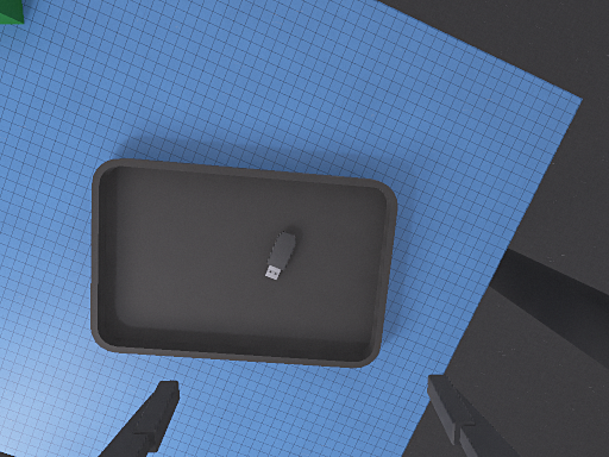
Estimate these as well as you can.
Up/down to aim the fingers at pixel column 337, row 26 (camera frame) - Up
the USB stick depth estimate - 454 millimetres
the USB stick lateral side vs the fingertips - Left
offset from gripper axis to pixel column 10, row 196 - Left 274 millimetres; up 18 millimetres
